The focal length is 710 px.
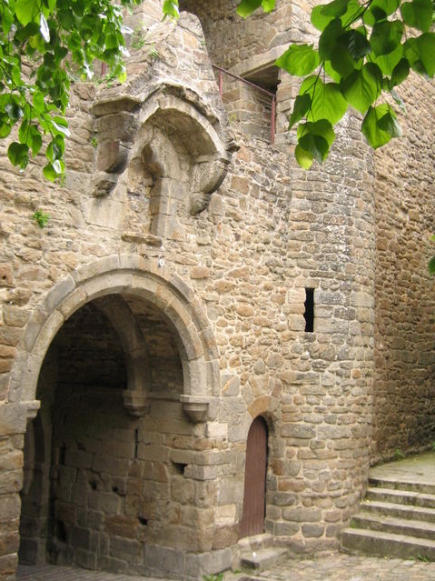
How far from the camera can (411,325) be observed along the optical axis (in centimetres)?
1186

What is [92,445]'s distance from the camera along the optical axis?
862 centimetres

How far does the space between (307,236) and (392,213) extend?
9.48 feet

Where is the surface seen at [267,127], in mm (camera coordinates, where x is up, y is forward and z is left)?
(2349, 10251, -723)

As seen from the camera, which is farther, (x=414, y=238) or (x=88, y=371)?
(x=414, y=238)

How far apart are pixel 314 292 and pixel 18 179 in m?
4.41

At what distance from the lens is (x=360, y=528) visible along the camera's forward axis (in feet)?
29.2

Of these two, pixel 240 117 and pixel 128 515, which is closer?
pixel 128 515

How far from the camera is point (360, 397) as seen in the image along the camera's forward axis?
30.7 feet

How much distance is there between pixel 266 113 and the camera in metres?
10.3

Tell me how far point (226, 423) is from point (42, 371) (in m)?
2.66

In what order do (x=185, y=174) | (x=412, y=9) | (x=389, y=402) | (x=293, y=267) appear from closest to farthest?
(x=412, y=9)
(x=185, y=174)
(x=293, y=267)
(x=389, y=402)

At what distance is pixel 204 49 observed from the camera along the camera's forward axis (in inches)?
298

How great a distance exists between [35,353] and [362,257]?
16.7 feet

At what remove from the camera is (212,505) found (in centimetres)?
762

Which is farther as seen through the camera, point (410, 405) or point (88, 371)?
point (410, 405)

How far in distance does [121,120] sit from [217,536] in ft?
14.6

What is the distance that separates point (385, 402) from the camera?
10.9 m

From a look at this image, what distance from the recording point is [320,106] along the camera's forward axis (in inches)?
91.6

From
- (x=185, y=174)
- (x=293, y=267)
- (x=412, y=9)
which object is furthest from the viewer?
(x=293, y=267)

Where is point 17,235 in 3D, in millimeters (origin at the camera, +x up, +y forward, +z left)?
(458, 5920, 1653)

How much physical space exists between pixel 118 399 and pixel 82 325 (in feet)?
3.72

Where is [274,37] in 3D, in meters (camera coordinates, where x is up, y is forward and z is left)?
(3.45, 9.70, -0.78)
